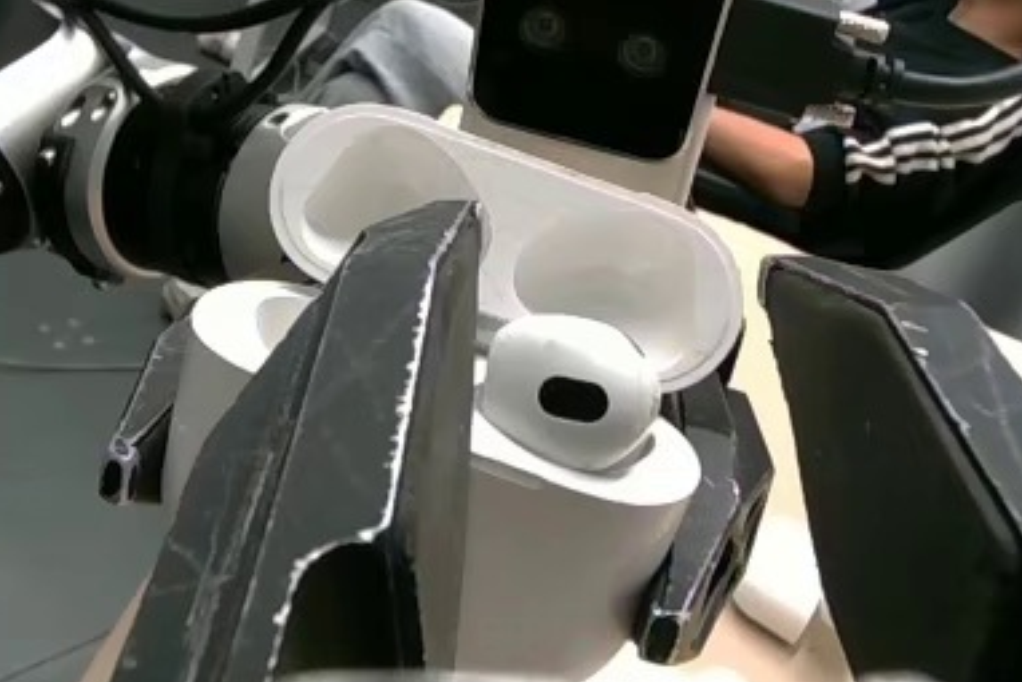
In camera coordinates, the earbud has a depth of 11.9 cm.
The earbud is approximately 2.0 cm in width.
